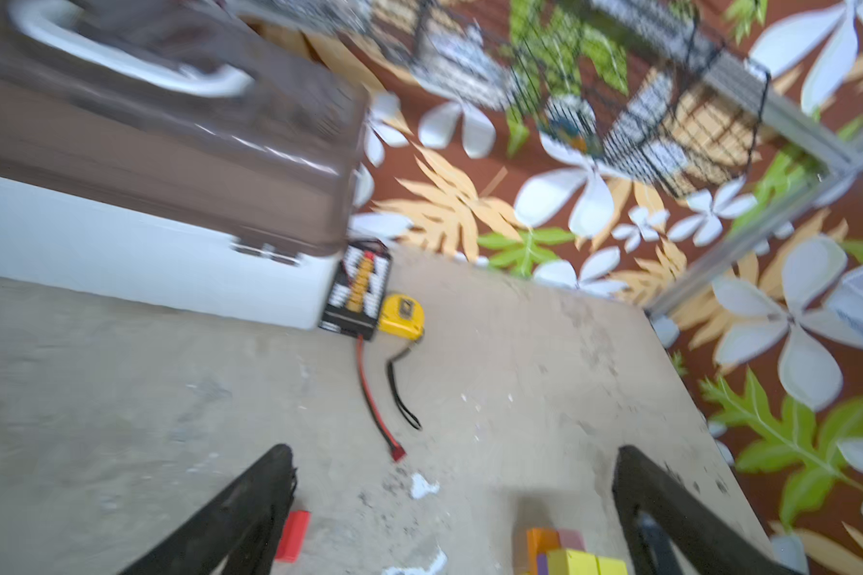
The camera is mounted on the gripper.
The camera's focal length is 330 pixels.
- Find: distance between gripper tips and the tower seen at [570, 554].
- That's about 25.4 centimetres.
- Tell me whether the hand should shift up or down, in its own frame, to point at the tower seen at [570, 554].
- Shift down.
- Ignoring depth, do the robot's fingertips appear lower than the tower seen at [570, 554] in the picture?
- No.
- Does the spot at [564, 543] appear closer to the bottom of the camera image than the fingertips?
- Yes.
